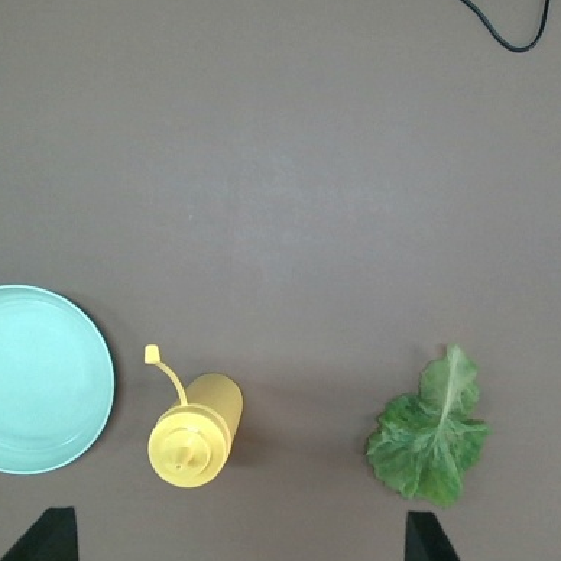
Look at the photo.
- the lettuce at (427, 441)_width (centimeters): 10.6
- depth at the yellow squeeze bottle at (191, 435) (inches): 16.7
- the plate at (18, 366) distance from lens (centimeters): 58.8
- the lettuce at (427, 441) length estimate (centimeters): 16.0
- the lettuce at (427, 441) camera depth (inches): 22.8
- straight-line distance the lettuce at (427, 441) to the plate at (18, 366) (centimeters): 43.6
